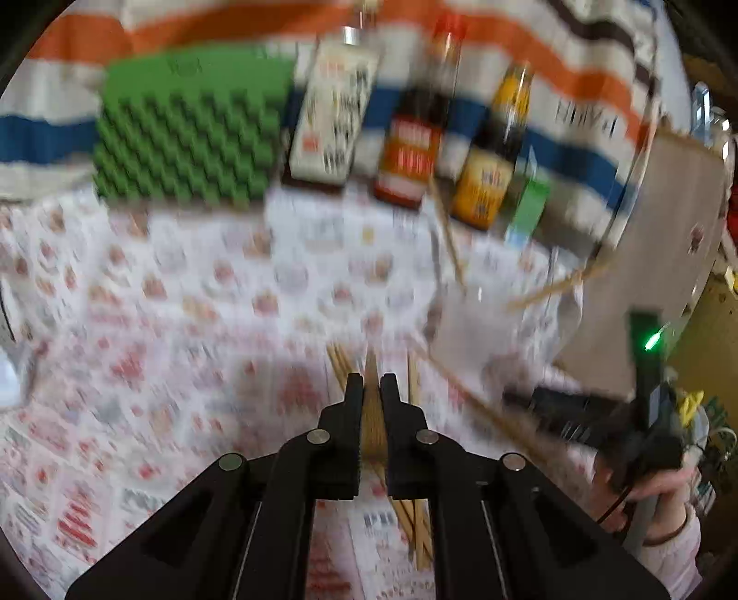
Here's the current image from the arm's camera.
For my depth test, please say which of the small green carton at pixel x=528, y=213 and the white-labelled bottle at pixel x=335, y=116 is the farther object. small green carton
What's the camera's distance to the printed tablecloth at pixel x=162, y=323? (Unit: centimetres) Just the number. 25.6
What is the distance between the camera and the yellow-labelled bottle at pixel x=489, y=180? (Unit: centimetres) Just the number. 29.1
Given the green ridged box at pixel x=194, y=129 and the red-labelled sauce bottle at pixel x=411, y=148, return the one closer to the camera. green ridged box
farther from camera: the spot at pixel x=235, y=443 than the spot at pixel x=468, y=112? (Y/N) N.
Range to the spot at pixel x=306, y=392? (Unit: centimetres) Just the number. 25.0
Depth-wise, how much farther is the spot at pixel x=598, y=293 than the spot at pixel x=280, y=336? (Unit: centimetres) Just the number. 7.8
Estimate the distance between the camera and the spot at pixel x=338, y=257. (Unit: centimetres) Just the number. 28.9
